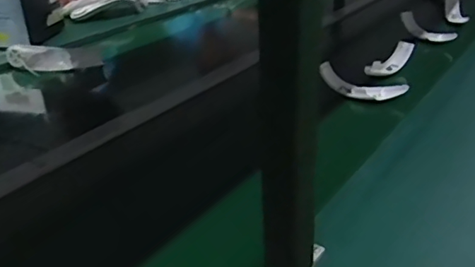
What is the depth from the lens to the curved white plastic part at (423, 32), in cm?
138.6
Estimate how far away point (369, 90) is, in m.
1.03
